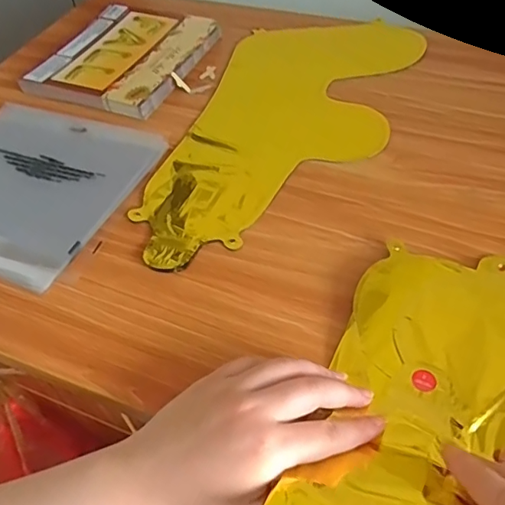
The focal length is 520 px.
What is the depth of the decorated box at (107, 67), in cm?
61.0
